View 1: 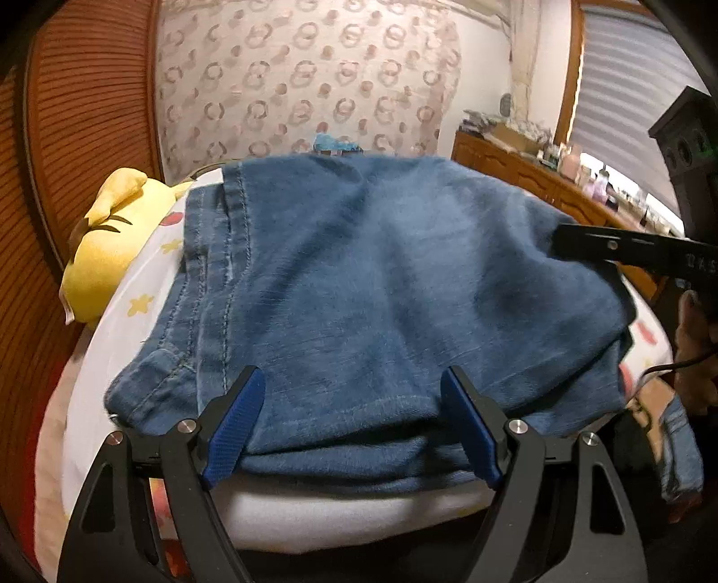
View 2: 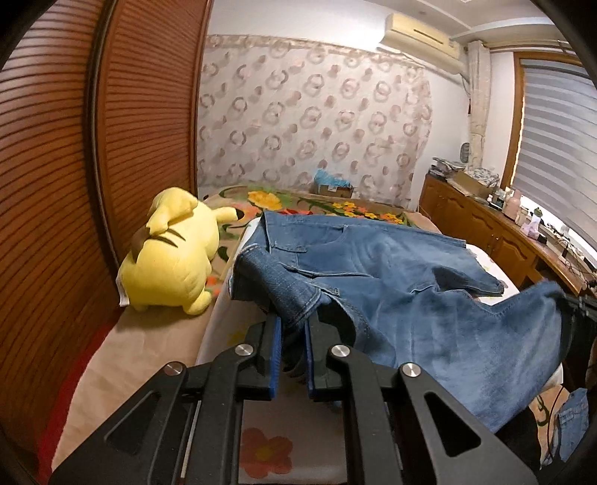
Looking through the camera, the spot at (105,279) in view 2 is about 540 millimeters away.
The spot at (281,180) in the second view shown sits 2054 millimeters from the camera.
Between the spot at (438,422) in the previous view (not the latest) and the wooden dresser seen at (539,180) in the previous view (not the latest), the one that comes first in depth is the spot at (438,422) in the previous view (not the latest).
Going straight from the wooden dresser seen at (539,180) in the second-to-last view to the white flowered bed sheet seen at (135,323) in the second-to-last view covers 1824 millimeters.
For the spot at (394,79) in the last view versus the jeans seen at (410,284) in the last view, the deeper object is the spot at (394,79) in the last view.
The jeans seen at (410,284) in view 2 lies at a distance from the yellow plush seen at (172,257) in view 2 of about 455 millimeters.
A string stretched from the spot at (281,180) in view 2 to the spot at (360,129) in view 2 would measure 880 millimeters.
